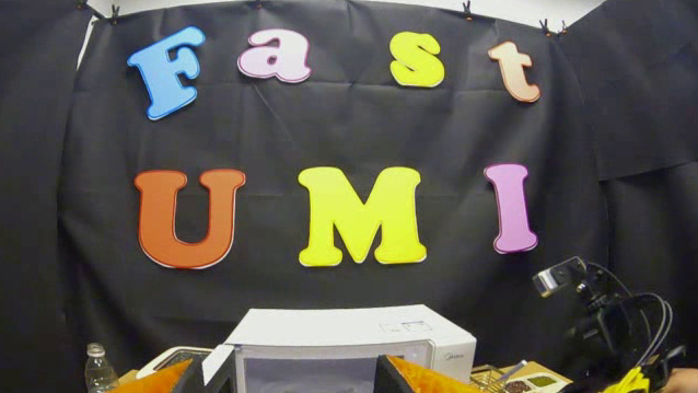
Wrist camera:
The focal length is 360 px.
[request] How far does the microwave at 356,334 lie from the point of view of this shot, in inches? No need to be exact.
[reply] 20 inches.
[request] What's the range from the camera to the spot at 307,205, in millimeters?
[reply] Close to 866 millimeters.
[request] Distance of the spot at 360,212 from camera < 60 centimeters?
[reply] no
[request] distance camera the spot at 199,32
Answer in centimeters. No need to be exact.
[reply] Estimated at 92 centimeters.
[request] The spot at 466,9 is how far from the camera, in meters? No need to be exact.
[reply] The depth is 1.08 meters.
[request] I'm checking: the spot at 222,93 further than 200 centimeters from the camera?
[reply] no
